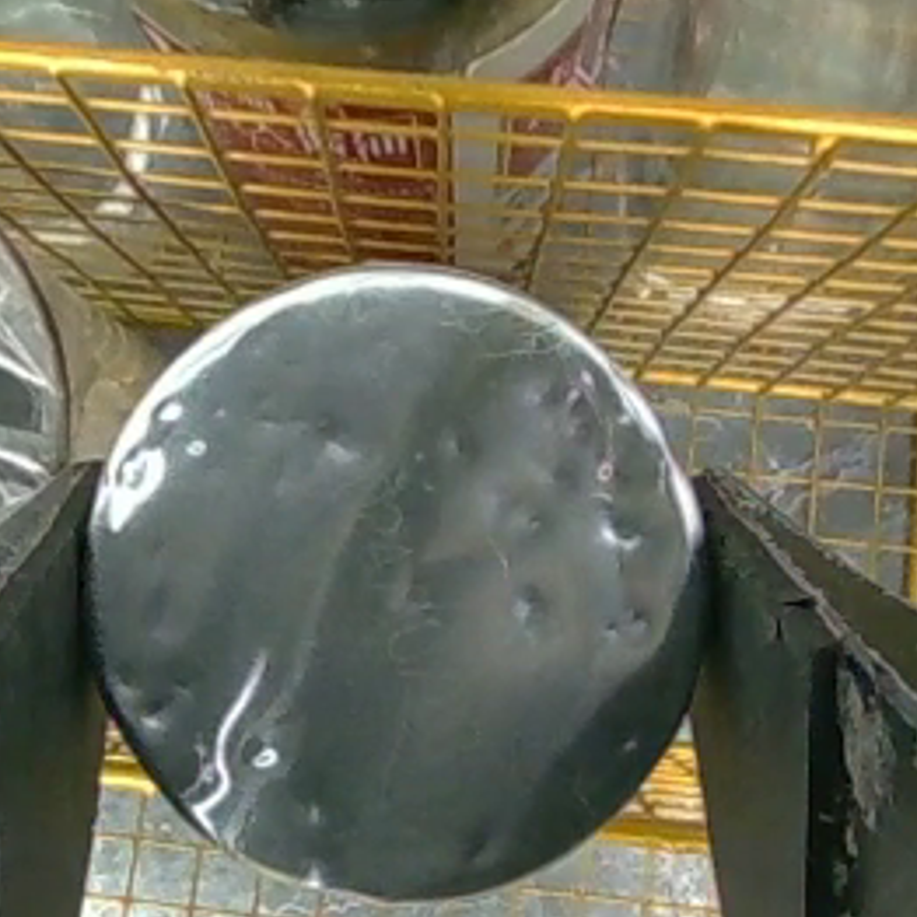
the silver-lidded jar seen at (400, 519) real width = 5.4 centimetres
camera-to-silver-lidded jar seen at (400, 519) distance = 11.9 centimetres
